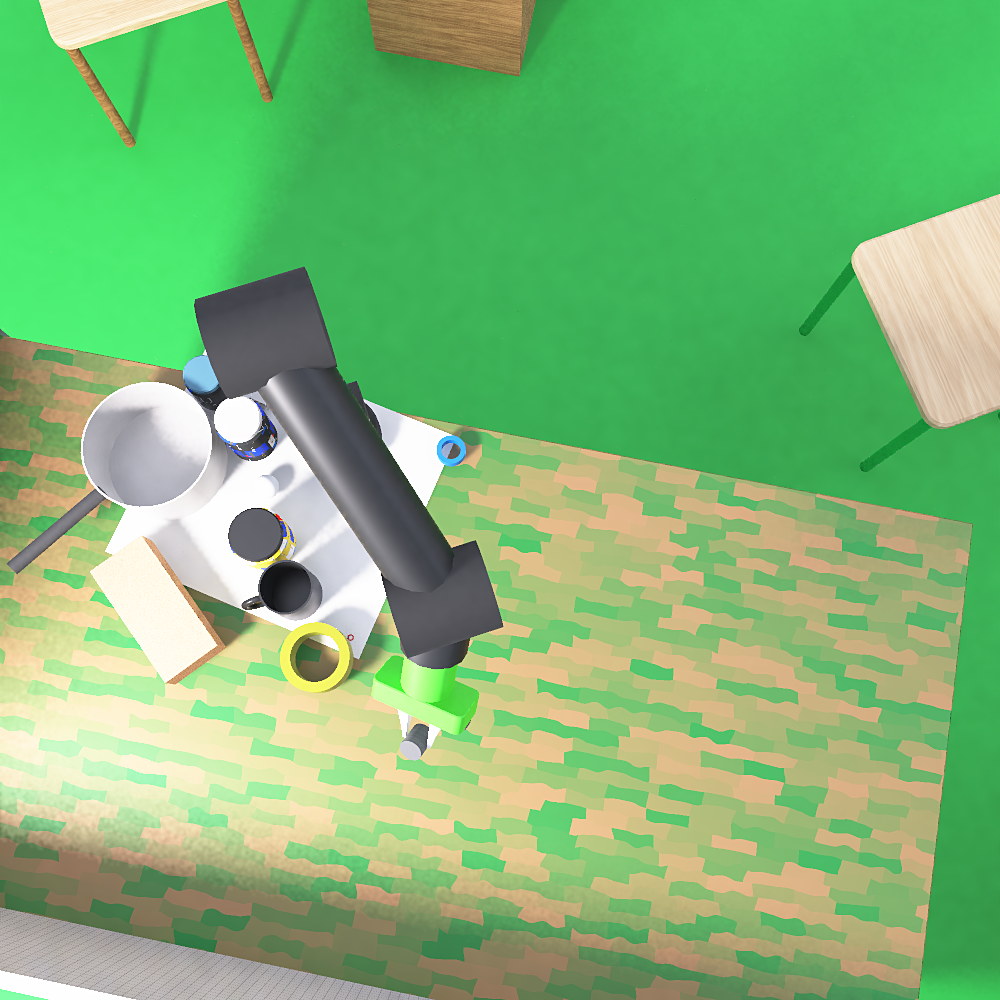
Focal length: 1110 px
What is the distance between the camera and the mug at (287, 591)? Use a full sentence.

The range from the camera to the mug at (287, 591) is 177 centimeters.

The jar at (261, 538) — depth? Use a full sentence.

Measured from the camera, the jar at (261, 538) is 169 centimeters away.

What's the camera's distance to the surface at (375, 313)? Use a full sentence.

From the lens, the surface at (375, 313) is about 285 centimeters away.

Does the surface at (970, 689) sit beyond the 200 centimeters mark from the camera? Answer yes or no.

Yes

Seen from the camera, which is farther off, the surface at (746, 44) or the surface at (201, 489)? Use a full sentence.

In terms of distance to the camera, between the surface at (746, 44) and the surface at (201, 489) the larger belongs to the surface at (746, 44).

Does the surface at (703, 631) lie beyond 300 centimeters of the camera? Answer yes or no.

No

